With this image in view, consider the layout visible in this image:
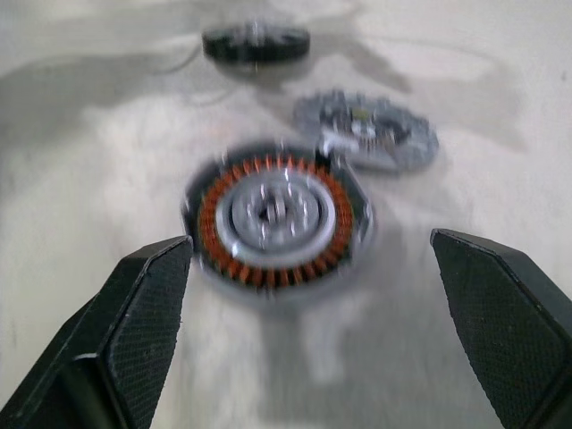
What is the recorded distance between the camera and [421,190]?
21.4cm

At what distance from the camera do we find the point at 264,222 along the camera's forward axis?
17.8 cm

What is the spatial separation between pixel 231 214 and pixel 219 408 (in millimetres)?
88

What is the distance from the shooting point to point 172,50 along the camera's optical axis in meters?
0.315

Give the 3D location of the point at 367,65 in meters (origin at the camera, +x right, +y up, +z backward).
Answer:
(0.071, 0.127, -0.297)

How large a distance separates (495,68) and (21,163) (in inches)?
14.60

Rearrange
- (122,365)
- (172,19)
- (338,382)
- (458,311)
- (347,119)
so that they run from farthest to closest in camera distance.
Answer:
1. (172,19)
2. (347,119)
3. (338,382)
4. (458,311)
5. (122,365)

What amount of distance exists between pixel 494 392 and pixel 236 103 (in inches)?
9.67

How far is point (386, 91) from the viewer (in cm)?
27.5

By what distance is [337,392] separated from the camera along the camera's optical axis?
150mm

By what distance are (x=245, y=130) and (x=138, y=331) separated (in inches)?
8.03

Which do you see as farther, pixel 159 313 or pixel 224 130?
pixel 224 130

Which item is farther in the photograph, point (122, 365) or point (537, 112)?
point (537, 112)

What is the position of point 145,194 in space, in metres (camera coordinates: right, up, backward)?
(-0.085, 0.013, -0.219)

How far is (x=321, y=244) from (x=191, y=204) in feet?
0.230

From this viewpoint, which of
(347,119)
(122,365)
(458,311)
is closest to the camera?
(122,365)

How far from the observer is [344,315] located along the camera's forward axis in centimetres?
17.0

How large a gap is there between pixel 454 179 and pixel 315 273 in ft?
0.390

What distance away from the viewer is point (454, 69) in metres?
0.292

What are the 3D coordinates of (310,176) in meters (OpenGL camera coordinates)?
(0.015, 0.021, -0.194)

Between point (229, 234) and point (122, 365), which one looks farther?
point (229, 234)

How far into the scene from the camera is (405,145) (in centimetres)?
22.6

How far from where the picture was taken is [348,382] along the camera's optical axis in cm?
15.2
